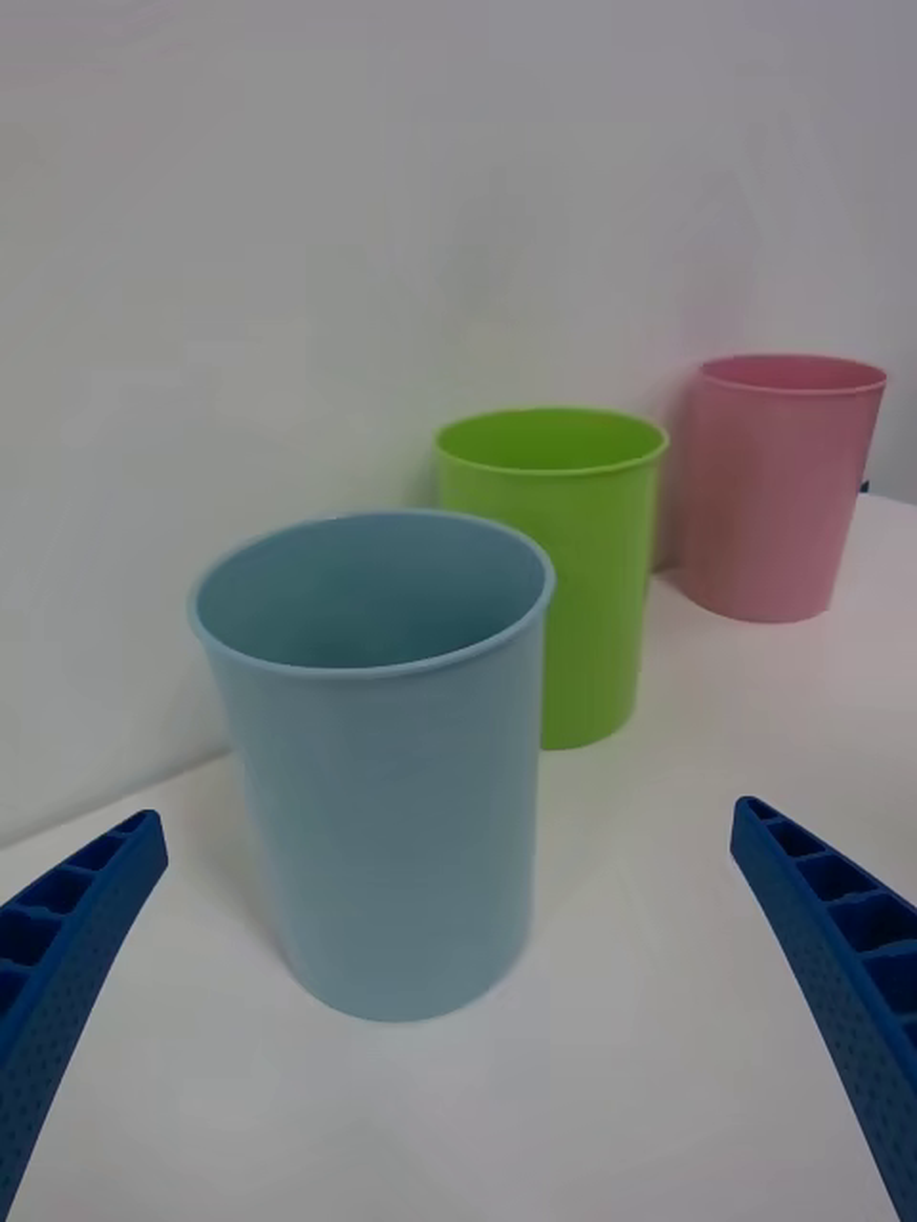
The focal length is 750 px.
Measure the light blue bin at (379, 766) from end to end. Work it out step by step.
Actual size ~ 26.5 cm
Edge pixels: (351, 515), (477, 995)
Apparent size = sqrt((477 - 351)**2 + (995 - 515)**2) = 496 px
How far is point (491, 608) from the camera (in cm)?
40.1
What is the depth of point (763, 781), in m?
0.531
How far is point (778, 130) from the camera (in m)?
0.665
